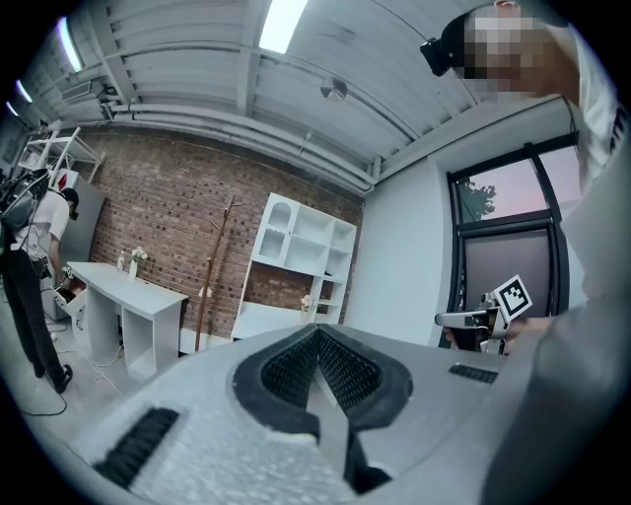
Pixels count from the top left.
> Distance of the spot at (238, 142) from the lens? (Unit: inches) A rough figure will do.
The camera is 57 inches from the spot at (238, 142).
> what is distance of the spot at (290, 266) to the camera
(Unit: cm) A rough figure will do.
The camera is 157 centimeters from the spot at (290, 266).
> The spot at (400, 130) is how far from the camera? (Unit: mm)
It's 1230 millimeters away.
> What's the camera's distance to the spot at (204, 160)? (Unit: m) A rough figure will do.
Somewhere near 1.33 meters.
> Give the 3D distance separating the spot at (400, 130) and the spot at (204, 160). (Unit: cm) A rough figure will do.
I get 223 centimeters.
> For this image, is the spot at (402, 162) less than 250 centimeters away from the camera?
Yes
